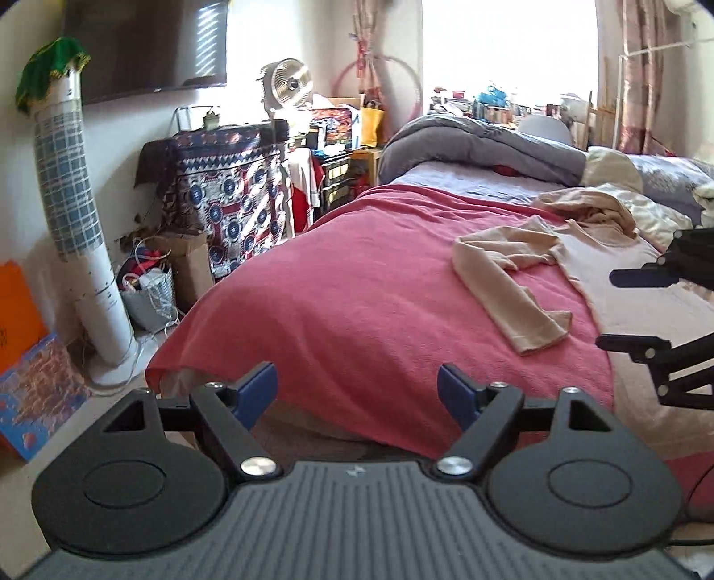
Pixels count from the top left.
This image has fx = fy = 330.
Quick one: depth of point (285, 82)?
125.6 centimetres from the camera.

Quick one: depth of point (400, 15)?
199.1 centimetres from the camera.

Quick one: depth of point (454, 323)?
28.5 centimetres from the camera.

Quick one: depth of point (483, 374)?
23.2 centimetres from the camera.

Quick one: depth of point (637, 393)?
20.1 centimetres from the camera.

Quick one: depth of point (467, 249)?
36.0 centimetres from the camera.

